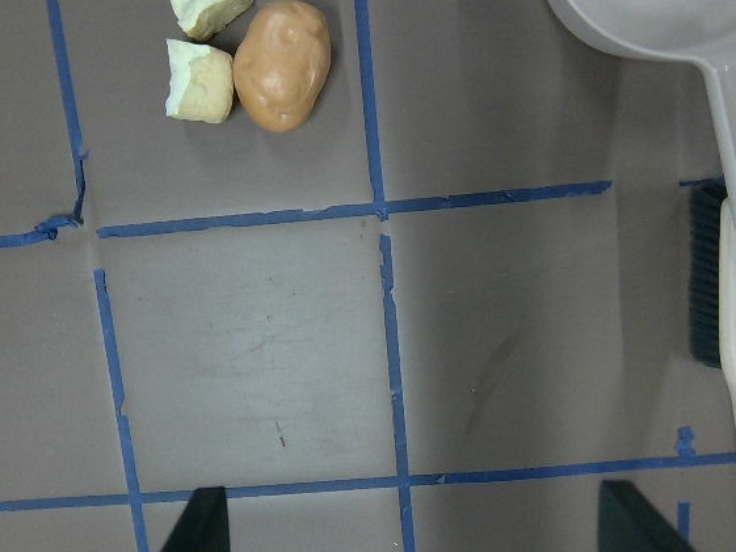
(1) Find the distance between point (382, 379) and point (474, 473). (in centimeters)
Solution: 11.7 centimeters
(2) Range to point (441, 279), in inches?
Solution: 19.8 inches
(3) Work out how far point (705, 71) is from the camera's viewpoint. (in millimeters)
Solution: 413 millimeters
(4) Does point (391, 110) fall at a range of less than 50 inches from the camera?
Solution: Yep
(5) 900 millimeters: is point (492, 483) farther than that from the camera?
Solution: Nope
